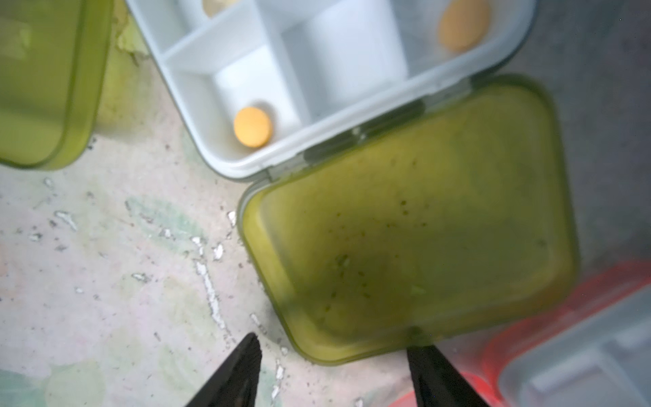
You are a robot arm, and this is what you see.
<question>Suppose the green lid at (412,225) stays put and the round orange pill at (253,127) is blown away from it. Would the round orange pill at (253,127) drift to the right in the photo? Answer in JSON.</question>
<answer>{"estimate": "no"}</answer>
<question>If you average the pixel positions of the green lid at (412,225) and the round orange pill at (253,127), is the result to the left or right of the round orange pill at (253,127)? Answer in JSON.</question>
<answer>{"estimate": "right"}</answer>
